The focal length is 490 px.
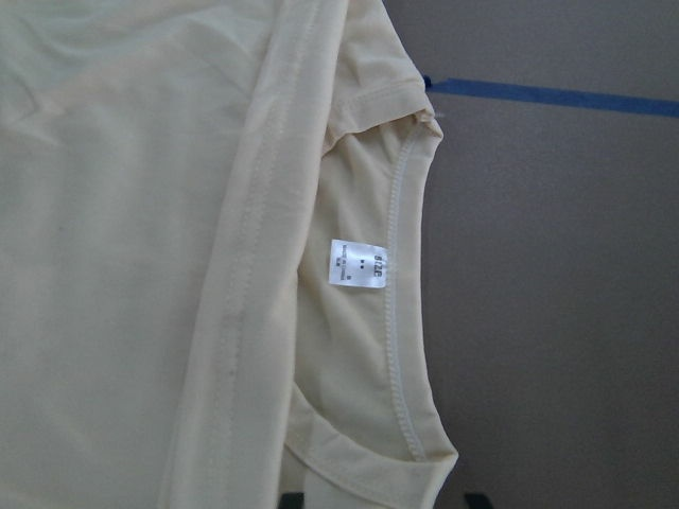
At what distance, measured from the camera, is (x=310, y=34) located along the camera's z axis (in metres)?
0.25

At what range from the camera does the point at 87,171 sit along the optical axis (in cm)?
23.5

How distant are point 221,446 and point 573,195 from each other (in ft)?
0.63

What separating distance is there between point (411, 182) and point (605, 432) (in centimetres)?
13.4

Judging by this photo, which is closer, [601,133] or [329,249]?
[329,249]

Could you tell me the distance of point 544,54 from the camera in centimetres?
26.3

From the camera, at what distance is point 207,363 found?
0.651 feet

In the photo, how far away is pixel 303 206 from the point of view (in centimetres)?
22.2

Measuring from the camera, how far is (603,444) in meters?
0.20

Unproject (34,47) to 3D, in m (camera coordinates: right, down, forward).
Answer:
(-0.161, -0.108, 0.256)

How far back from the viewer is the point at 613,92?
254mm

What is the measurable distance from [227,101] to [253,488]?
0.18 metres

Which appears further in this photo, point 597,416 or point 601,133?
point 601,133

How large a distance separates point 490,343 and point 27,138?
243mm

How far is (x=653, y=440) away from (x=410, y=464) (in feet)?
0.33

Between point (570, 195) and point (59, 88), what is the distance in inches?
10.25

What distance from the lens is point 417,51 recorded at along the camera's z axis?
0.26 meters

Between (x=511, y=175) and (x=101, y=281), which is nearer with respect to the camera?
(x=101, y=281)

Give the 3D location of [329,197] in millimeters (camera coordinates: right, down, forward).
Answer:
(-5, -26, 230)

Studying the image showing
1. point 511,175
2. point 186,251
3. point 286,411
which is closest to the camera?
point 286,411

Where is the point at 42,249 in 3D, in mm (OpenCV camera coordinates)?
(-134, -1, 221)

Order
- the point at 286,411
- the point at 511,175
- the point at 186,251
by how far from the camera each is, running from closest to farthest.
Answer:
the point at 286,411
the point at 186,251
the point at 511,175

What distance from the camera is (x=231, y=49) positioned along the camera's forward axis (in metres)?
0.26
